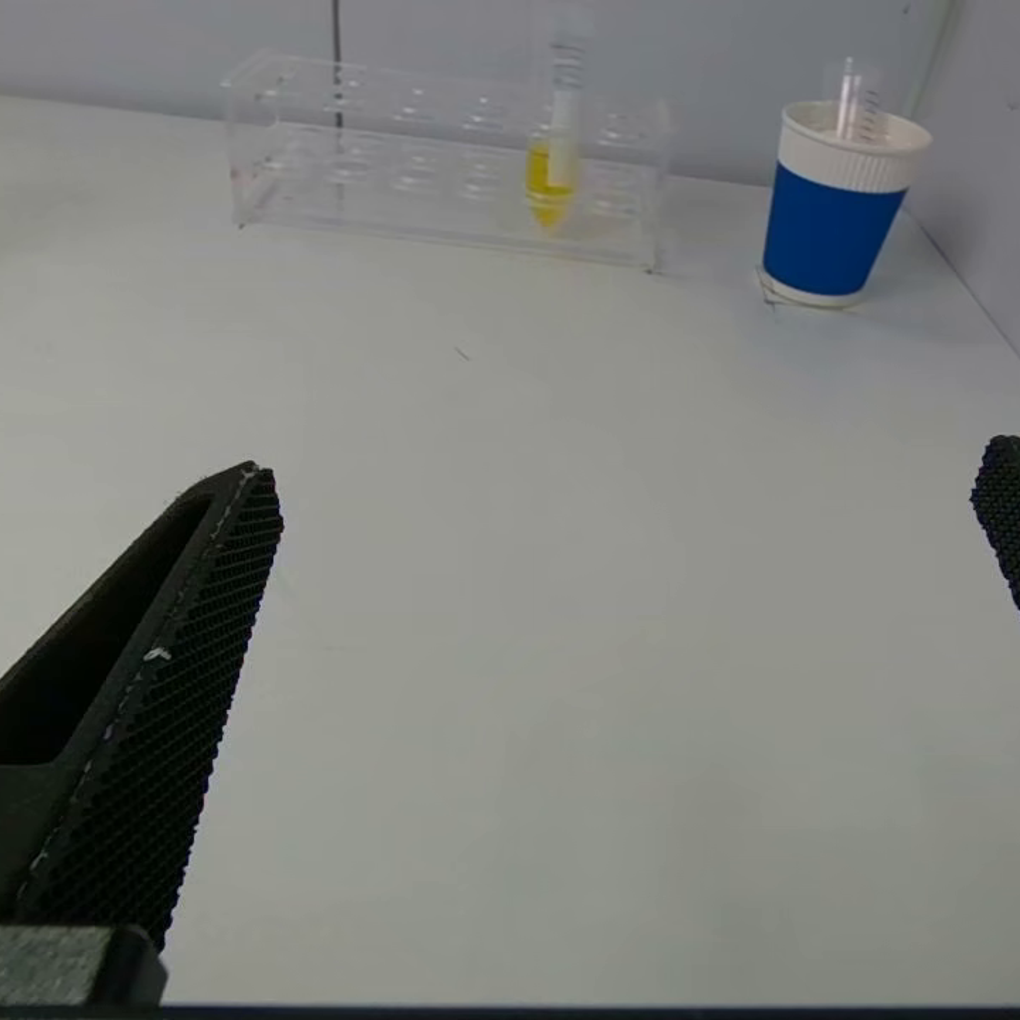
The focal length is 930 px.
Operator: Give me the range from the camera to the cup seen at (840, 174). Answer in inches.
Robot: 18.1 in
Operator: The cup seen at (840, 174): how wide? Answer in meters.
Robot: 0.063 m
